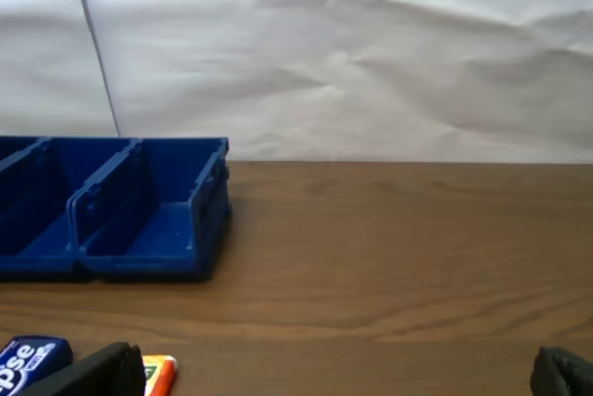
* **the blue pack @ 3,378 offset from gripper (L/R) (meters):** left: 0.206
* **vertical aim offset for the blue pack @ 3,378, gripper frame (meters):** down: 0.130
* **the tray @ 152,204 side relative to gripper (left/right):** left
